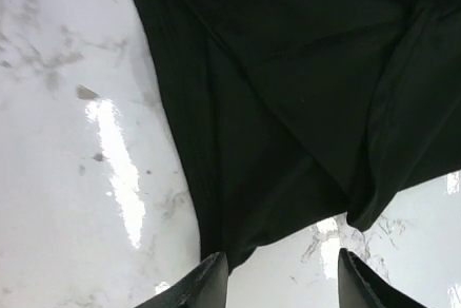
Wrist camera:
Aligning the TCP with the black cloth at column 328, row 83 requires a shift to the right.
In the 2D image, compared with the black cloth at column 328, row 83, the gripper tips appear lower.
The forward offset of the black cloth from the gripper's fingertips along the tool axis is 125 millimetres.
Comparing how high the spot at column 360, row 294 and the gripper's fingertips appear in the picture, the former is lower.
